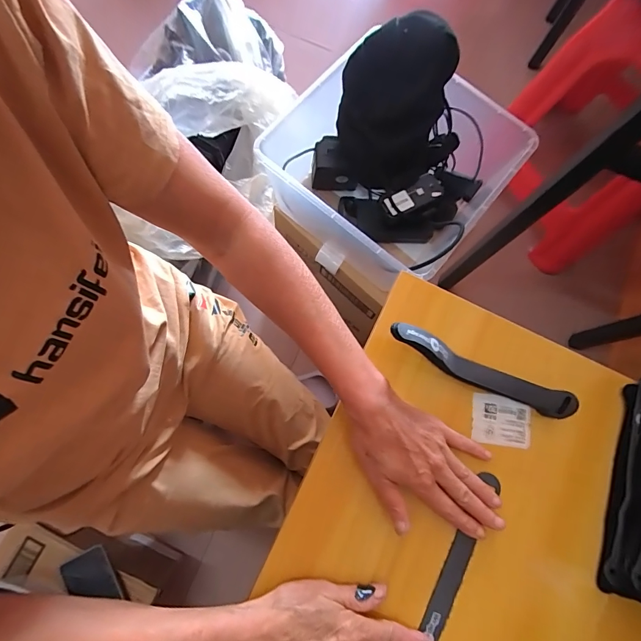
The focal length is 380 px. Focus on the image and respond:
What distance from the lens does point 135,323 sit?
292mm

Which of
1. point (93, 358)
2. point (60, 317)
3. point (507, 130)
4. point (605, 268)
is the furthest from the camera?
point (605, 268)

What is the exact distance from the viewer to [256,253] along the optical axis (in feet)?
1.032

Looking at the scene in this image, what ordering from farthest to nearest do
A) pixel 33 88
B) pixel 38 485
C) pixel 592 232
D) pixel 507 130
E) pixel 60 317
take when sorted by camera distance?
pixel 592 232
pixel 507 130
pixel 38 485
pixel 60 317
pixel 33 88

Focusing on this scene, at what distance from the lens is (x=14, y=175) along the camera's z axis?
0.176 meters

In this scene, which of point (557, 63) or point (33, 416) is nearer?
point (33, 416)

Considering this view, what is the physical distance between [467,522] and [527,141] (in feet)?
1.715

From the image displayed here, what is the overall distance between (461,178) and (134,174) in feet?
1.855

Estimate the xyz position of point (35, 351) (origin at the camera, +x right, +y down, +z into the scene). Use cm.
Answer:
(-16.7, 1.8, 21.2)

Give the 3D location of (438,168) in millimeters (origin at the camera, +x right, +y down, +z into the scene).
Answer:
(197, -256, 662)

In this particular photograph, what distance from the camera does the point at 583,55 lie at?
0.733m

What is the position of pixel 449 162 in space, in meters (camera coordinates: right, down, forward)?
(0.215, -0.263, 0.657)

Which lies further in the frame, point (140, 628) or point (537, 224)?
point (537, 224)

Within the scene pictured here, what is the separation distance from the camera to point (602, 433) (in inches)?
15.37

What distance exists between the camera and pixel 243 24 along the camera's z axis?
30.38 inches

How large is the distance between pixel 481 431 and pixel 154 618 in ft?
1.089

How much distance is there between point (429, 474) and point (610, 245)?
0.970m

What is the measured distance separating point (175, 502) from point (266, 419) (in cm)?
15.2

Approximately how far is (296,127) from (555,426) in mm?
681

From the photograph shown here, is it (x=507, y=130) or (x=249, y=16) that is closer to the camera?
(x=507, y=130)

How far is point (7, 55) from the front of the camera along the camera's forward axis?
158mm

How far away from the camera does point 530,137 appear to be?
1.865 ft

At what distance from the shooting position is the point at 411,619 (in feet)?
1.072
